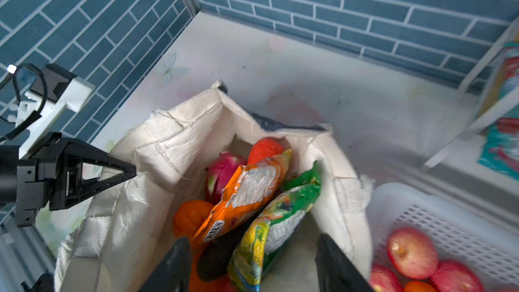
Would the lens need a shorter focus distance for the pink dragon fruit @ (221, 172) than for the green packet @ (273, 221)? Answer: no
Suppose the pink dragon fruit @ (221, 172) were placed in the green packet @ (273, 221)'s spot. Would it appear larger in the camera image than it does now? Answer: yes
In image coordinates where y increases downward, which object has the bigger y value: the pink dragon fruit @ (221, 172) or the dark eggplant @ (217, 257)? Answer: the dark eggplant
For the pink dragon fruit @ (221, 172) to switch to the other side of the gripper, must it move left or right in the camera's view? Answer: right
